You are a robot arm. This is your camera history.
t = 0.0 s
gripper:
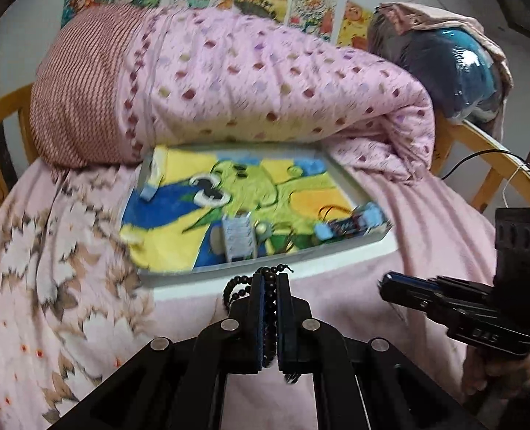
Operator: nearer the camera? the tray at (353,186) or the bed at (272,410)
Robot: the bed
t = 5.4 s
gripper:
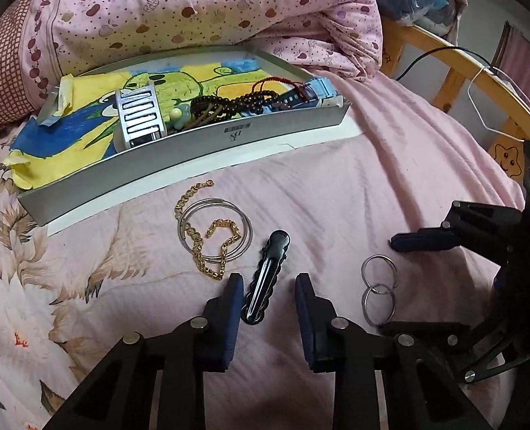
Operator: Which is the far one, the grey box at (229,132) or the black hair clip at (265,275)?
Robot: the grey box
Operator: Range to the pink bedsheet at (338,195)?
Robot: 0.171 metres
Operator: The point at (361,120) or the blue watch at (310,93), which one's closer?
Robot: the blue watch at (310,93)
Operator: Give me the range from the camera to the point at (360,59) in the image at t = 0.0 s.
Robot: 0.350 metres
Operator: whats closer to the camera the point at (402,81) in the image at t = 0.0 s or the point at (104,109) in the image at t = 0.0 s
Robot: the point at (104,109) in the image at t = 0.0 s
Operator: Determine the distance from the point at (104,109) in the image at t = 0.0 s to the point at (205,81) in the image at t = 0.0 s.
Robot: 0.172 metres
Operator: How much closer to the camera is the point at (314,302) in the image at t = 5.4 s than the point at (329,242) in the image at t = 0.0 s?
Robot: 0.186 metres
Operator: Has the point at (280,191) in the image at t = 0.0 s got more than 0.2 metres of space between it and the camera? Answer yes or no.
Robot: yes
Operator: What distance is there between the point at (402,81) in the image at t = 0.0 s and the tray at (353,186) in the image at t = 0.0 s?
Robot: 0.258 metres
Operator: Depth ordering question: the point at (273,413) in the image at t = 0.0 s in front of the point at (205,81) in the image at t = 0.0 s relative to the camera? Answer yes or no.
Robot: yes
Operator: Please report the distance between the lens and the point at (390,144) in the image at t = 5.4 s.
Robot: 0.238 metres
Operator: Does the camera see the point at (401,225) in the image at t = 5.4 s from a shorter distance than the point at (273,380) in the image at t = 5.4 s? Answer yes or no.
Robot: no
